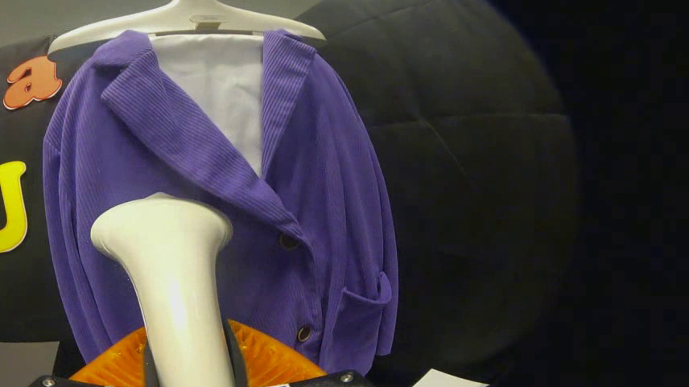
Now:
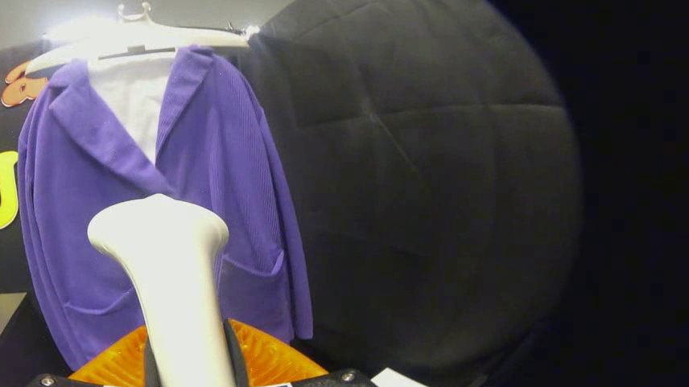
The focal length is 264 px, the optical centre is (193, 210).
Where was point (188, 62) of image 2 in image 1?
[286, 48]
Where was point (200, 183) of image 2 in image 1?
[314, 203]
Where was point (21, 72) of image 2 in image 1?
[27, 69]
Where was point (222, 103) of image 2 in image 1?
[327, 103]
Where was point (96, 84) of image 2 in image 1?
[165, 66]
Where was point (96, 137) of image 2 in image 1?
[181, 142]
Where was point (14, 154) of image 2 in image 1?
[23, 164]
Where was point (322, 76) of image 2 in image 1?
[363, 76]
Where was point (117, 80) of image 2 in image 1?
[191, 62]
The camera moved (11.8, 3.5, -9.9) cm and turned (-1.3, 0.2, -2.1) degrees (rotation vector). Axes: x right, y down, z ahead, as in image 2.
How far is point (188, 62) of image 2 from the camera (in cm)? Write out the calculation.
Match in image 1: (286, 48)
Lens distortion: too large to triangulate
Depth ≈ 32.9 cm
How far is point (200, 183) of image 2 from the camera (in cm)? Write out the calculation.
Match in image 1: (314, 203)
Lens distortion: too large to triangulate
Depth ≈ 35.5 cm
